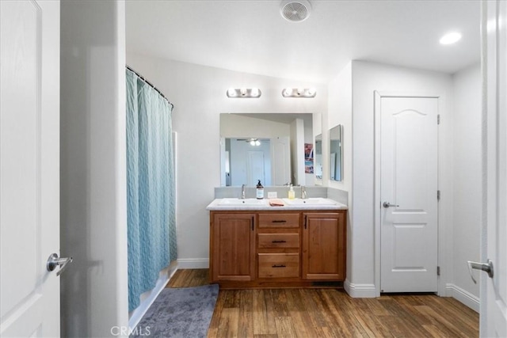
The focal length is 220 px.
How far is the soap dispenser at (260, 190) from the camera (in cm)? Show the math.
Edges: (260, 179), (259, 199)
True span ≈ 24.3 cm
Span in the image = √((260 - 259)² + (199 - 179)²) = 20 px
Depth = focal length · true span / span in the image = 220 · 24.3 / 20 = 267.3 cm
